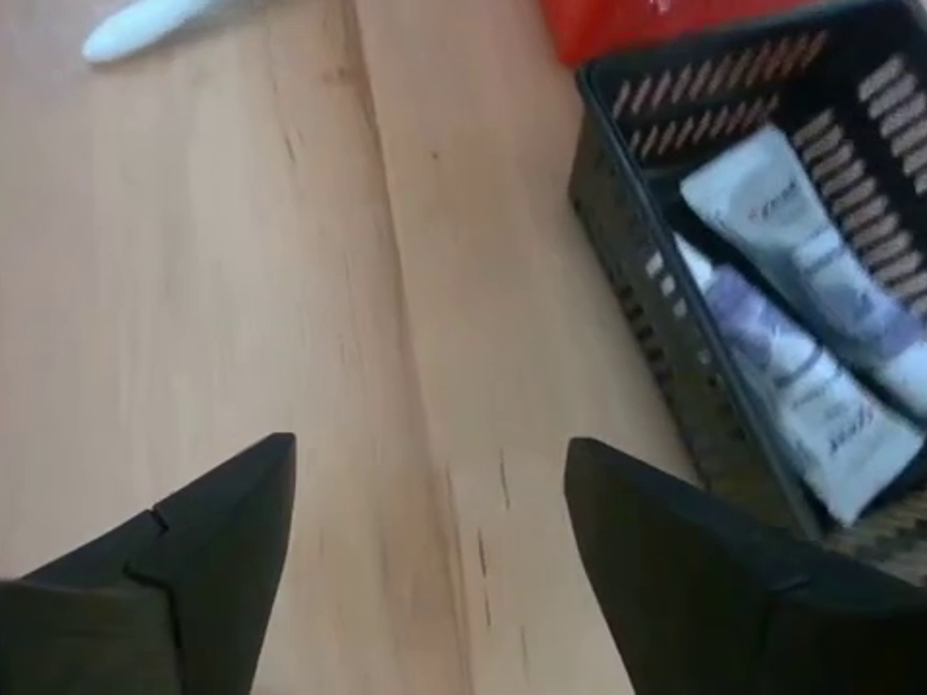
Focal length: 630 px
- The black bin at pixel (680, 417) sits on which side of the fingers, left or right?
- I'd say right.
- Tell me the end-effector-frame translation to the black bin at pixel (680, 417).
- Move the gripper 7.7 cm to the right, 2.8 cm down and 7.1 cm forward.
